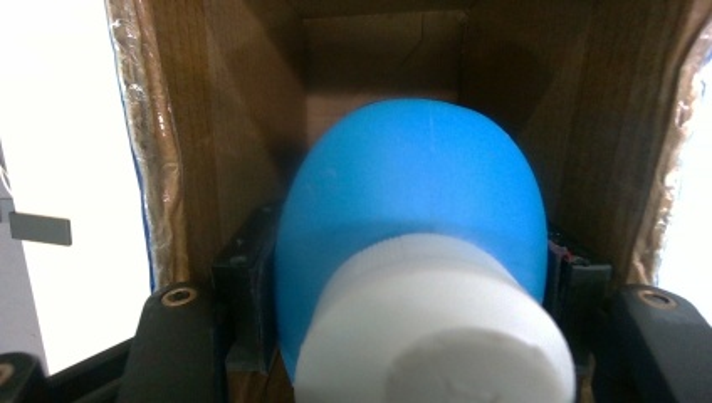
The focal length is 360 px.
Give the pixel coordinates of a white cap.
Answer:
(437, 328)

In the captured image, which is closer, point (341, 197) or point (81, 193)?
point (341, 197)

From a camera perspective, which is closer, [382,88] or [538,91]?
[538,91]

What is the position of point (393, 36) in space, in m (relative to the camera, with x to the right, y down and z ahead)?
(0.022, -0.094, 0.205)

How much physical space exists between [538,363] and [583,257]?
3.7 cm

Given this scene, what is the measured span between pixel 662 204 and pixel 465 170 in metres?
0.033

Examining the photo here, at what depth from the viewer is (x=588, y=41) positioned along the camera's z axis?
9.7 centimetres

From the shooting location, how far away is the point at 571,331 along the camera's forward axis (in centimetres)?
7.5

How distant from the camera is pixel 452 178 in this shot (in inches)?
2.75

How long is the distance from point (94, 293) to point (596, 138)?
13.09 inches

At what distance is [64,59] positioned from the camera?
225 millimetres

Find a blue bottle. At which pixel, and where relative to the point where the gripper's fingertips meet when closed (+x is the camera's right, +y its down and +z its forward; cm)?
(412, 209), offset (0.0, -0.5, -4.4)

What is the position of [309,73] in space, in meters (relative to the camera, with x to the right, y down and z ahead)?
(-0.026, -0.075, 0.213)

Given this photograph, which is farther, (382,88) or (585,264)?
(382,88)

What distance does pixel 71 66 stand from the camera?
0.226m

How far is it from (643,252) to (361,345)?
0.182 feet

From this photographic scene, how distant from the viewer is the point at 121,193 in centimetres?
24.9

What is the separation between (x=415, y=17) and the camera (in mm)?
201

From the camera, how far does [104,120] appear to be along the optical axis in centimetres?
23.4
